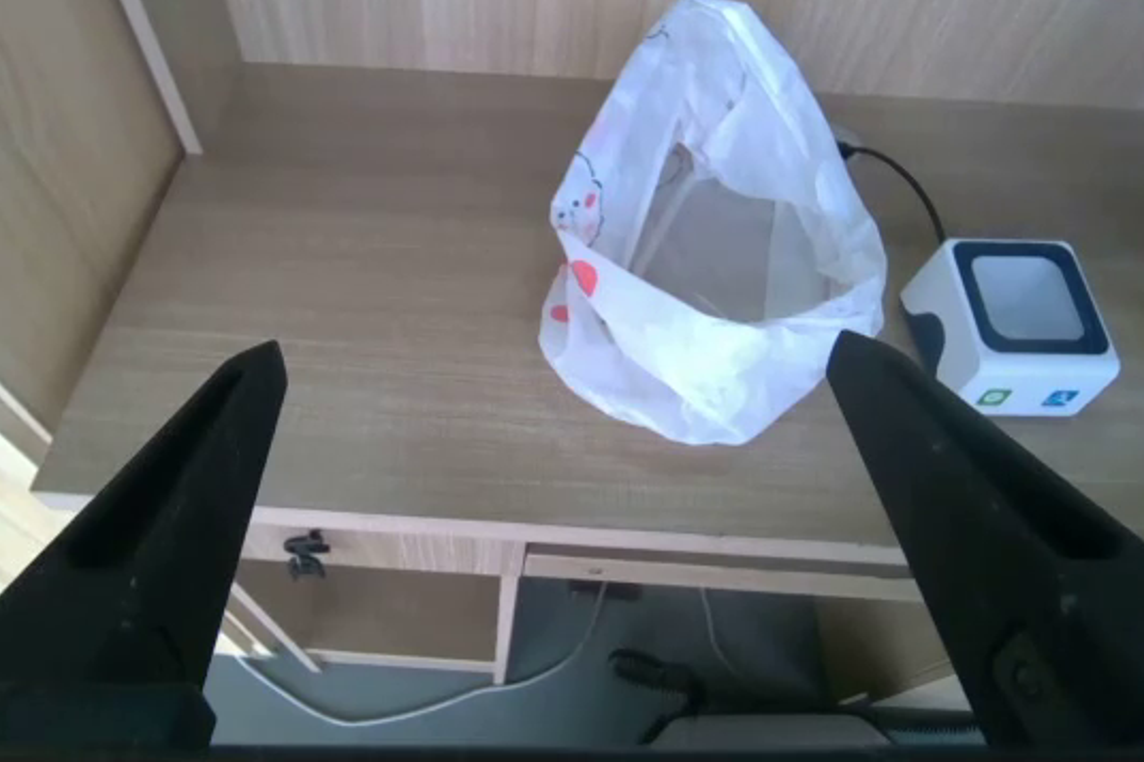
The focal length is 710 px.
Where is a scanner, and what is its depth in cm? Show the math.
Pixel: (1012, 314)
Opposite edges: (1008, 414), (1012, 239)
Span in the image = √((1012 − 1008)² + (414 − 239)²) = 175 px
Actual span ≈ 12.0 cm
Distance = focal length × actual span ÷ span in the image = 710 × 12.0 ÷ 175 = 48.7 cm
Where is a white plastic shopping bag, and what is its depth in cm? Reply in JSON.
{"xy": [713, 229], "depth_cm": 57.0}
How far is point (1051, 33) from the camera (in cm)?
61.9
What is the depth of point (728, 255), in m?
0.555
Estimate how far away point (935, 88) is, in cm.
66.9
